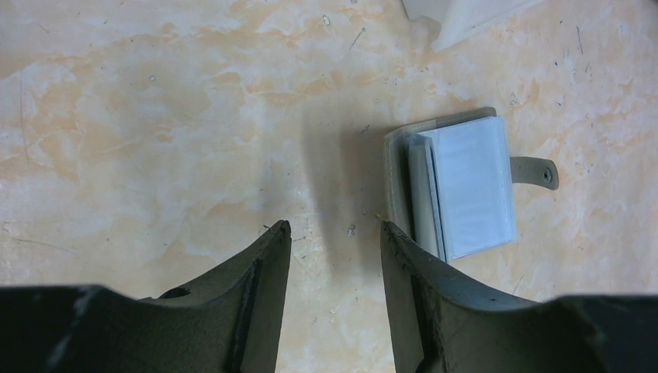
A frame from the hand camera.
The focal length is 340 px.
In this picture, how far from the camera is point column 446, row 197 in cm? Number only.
22.6
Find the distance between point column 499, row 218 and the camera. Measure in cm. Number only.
24.7
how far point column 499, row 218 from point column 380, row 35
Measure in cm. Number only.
15.6
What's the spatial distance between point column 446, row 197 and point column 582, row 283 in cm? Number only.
21.7
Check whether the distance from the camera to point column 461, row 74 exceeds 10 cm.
yes
